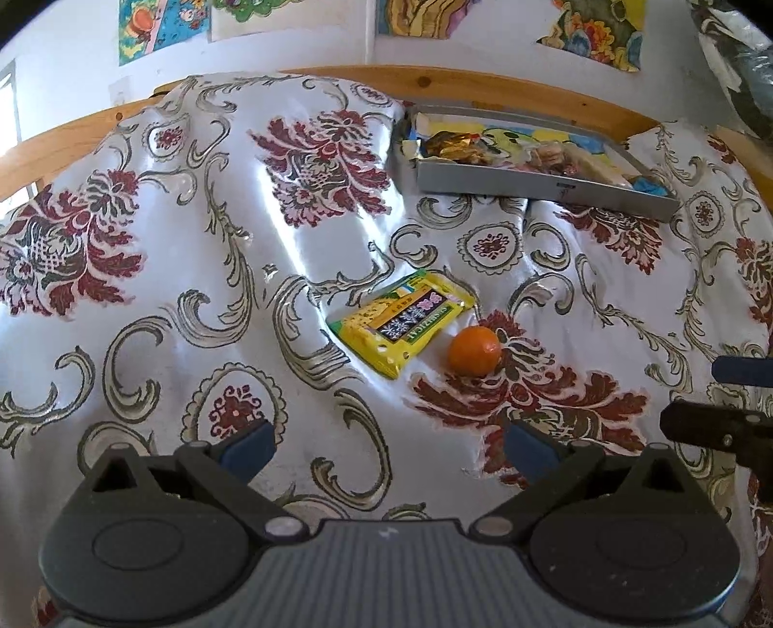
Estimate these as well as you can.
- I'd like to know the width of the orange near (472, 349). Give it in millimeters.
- 41 millimeters.
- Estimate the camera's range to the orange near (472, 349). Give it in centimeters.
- 24.0 centimeters.
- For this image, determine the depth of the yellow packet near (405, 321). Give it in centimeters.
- 25.1 centimeters.
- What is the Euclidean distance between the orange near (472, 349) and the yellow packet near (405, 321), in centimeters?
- 5.1 centimeters.
